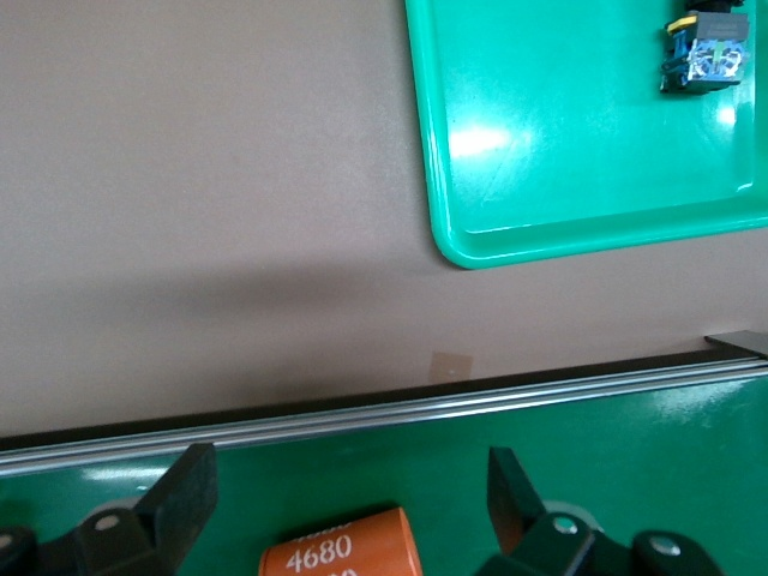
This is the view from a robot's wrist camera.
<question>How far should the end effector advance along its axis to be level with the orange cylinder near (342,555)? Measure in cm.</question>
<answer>About 6.9 cm.</answer>
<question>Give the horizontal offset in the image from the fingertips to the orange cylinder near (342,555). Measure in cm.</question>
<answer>Best guess: 1.2 cm left.</answer>
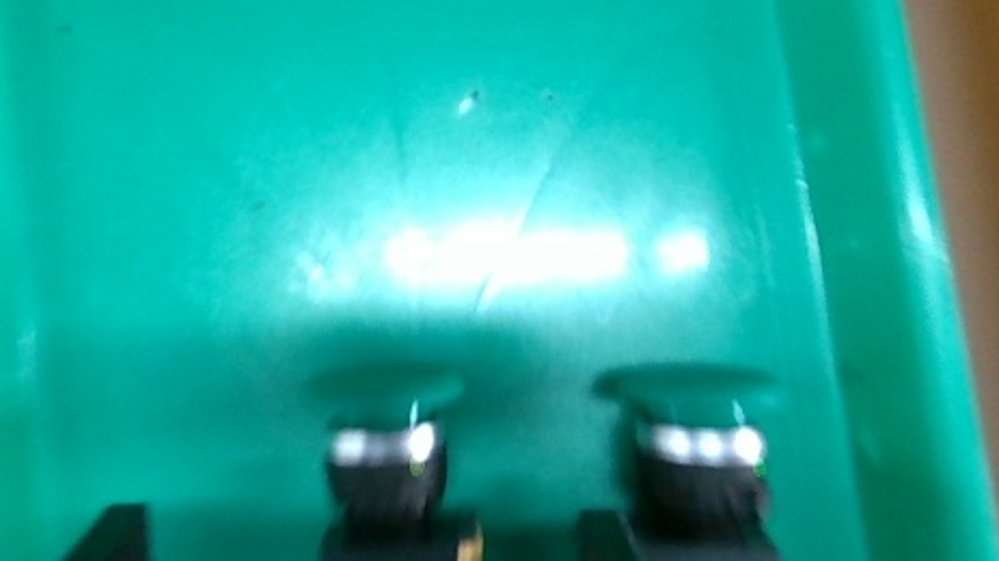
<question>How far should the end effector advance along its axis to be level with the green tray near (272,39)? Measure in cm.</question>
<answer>About 7.8 cm.</answer>
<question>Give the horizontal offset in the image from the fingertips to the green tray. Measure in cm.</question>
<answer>Best guess: 3.1 cm left.</answer>
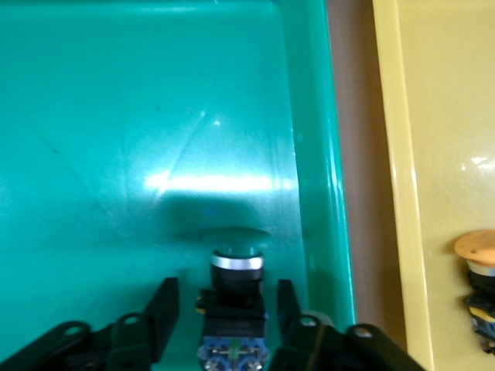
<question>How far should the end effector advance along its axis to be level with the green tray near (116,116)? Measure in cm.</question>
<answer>About 3.1 cm.</answer>
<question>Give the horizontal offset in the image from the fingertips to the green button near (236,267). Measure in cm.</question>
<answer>Best guess: 0.4 cm right.</answer>
